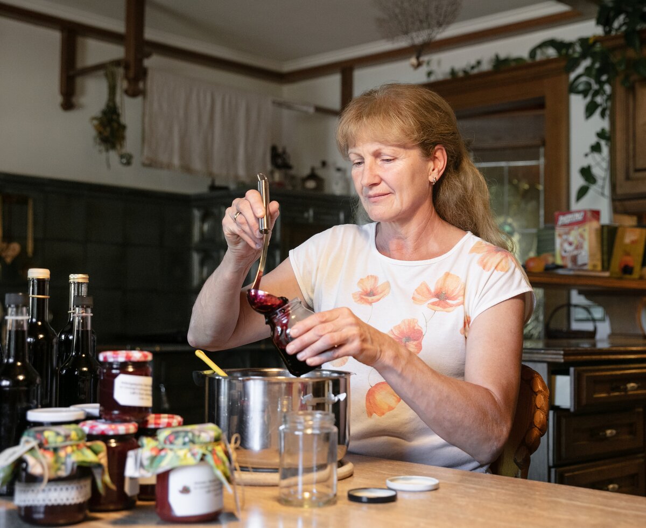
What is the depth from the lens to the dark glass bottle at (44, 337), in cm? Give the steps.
Opposite edges: (42, 268), (42, 407)
Physical size parallel to the image plane ≈ 20.7 cm
Apparent size = 407 - 268 = 139 px
Focal length ≈ 790 px
Distance from the camera = focal length × physical size / apparent size = 790 × 20.7 / 139 = 117.6 cm
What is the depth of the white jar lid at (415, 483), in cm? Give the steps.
Opposite edges: (385, 483), (439, 483)
Physical size parallel to the image plane ≈ 7.6 cm
Apparent size = 439 - 385 = 54 px
Distance from the camera = focal length × physical size / apparent size = 790 × 7.6 / 54 = 111.2 cm
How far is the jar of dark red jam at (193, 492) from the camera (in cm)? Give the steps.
Opposite edges: (155, 492), (223, 492)
Physical size parallel to the image plane ≈ 7.8 cm
Apparent size = 223 - 155 = 68 px
Distance from the camera = focal length × physical size / apparent size = 790 × 7.8 / 68 = 90.6 cm
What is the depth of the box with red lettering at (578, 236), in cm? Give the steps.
Opposite edges: (578, 210), (578, 269)
Physical size parallel to the image plane ≈ 27.0 cm
Apparent size = 269 - 210 = 59 px
Distance from the camera = focal length × physical size / apparent size = 790 × 27.0 / 59 = 361.5 cm
